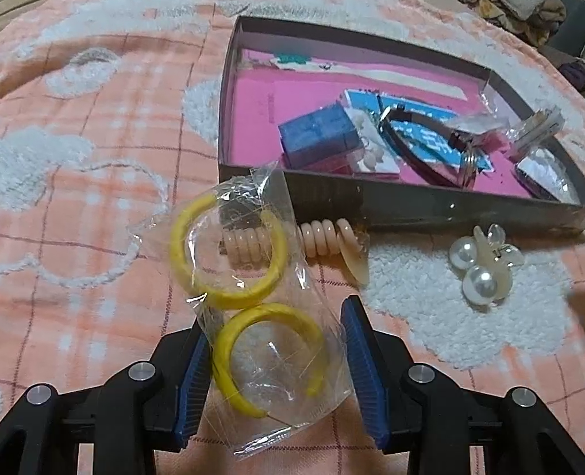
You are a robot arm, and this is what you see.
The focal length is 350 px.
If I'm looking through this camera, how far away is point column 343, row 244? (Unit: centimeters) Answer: That's 17.1 centimeters.
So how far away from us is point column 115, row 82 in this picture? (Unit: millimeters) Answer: Maybe 253 millimeters.
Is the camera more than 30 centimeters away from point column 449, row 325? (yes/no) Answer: no
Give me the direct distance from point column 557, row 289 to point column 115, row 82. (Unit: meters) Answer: That's roughly 0.387 meters.
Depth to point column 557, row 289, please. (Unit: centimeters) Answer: Its depth is about 20.5 centimeters.
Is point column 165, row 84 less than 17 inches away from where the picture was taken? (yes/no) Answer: yes
